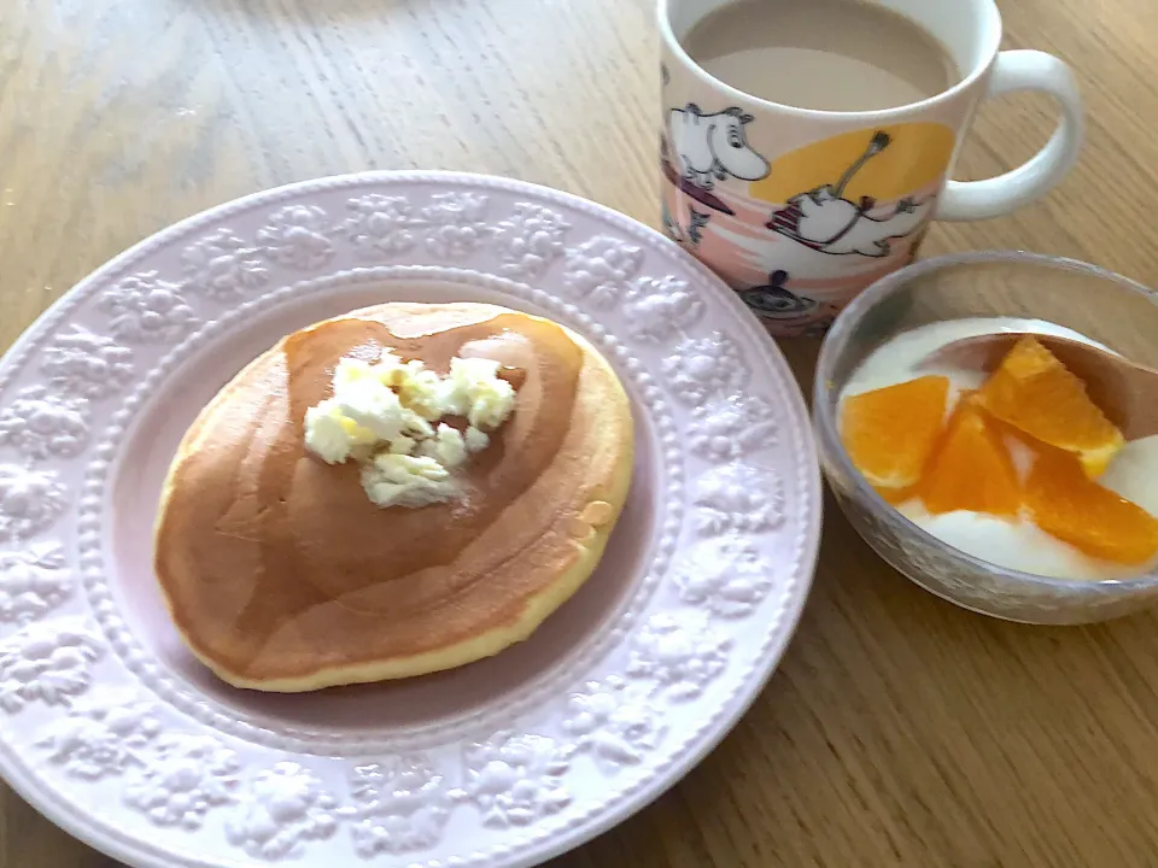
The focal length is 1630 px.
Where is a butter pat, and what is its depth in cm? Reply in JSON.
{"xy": [407, 423], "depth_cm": 39.9}
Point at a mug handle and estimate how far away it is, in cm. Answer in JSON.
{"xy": [1044, 160], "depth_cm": 43.9}
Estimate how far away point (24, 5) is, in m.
0.557
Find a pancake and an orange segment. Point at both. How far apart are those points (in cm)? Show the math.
Pancake: at (361, 559), depth ≈ 38.9 cm
Orange segment: at (1051, 405), depth ≈ 41.9 cm
Difference across the image ≈ 17.8 cm
Depth difference = 41.9 − 38.9 = 3.0 cm
Distance = √(difference across the image² + depth difference²) = √(17.8² + 3.0²) = 18.1 cm
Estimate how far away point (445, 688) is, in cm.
39.5
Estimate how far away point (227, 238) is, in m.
0.456
